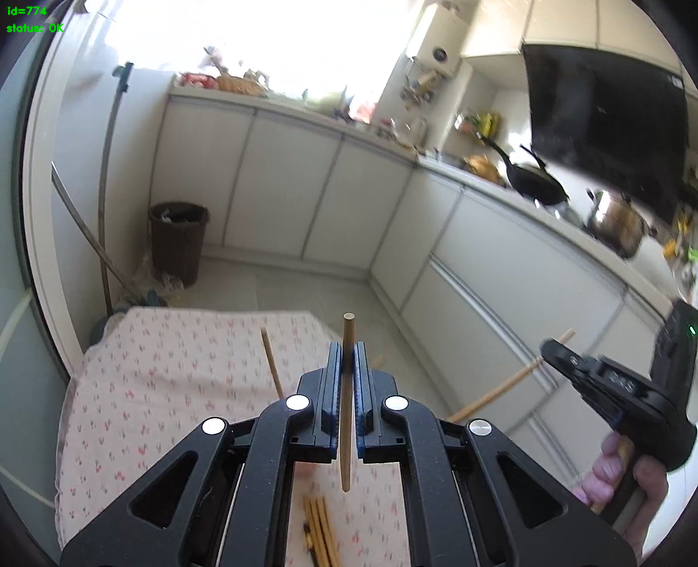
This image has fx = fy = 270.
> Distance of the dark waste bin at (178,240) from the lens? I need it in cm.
81.5 cm
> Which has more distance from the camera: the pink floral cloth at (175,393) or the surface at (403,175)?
the surface at (403,175)
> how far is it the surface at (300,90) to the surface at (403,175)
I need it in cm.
87.0 cm
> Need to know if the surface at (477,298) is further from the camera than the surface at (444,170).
nope
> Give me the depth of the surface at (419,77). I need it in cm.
138.5 cm
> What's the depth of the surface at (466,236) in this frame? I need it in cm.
92.8 cm
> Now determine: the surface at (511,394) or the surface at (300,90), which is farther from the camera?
the surface at (300,90)
